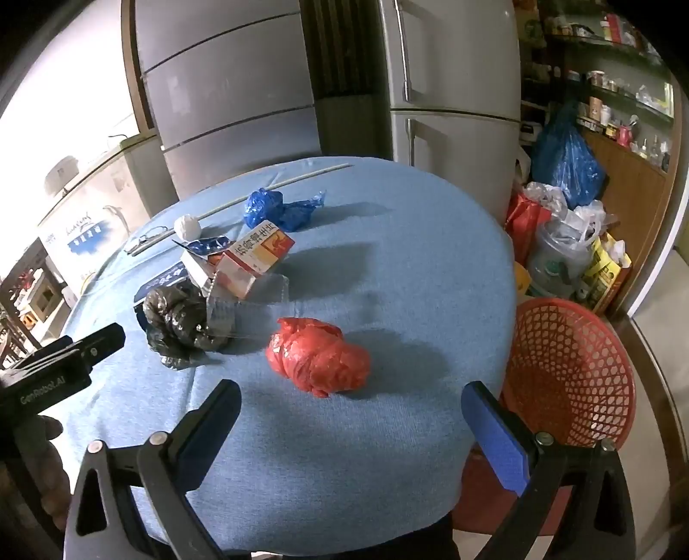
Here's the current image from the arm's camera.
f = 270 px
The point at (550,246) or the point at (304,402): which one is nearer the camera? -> The point at (304,402)
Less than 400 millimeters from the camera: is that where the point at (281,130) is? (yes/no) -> No
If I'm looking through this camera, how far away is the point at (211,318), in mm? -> Roughly 210 millimeters
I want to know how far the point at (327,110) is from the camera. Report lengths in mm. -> Roughly 1127 millimeters
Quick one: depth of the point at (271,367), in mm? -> Roughly 198 millimeters
